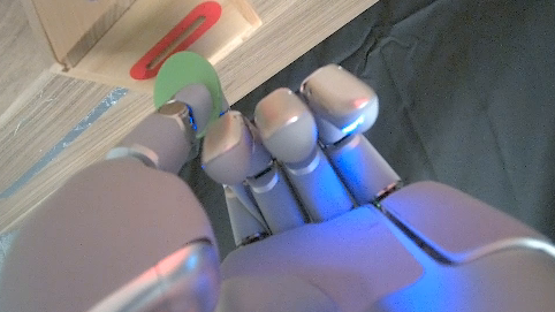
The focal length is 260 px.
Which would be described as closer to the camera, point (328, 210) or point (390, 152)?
point (328, 210)

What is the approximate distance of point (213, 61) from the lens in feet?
0.600

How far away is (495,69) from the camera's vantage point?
1.424 ft

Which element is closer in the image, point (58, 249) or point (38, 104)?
point (58, 249)

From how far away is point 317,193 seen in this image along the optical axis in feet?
0.304

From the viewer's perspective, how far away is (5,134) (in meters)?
0.267

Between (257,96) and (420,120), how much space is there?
30.2 centimetres

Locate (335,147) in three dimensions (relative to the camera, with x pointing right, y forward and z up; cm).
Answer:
(2.1, 9.5, 0.3)

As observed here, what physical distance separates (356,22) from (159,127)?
0.486 m

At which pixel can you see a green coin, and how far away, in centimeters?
(182,76), 12.3 centimeters

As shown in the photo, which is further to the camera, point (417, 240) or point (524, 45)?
point (524, 45)

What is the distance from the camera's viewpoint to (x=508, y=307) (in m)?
0.050

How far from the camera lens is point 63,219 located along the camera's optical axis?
46mm

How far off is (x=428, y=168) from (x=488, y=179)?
0.284ft

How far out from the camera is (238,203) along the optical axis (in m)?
0.107

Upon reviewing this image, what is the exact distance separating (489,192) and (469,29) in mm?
247

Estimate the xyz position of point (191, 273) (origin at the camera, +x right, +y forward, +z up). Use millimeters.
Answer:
(-16, 45, -20)

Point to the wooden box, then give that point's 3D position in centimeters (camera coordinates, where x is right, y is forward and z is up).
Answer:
(119, 9), at (-6.9, 10.9, 5.8)

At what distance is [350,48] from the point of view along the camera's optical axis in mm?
484
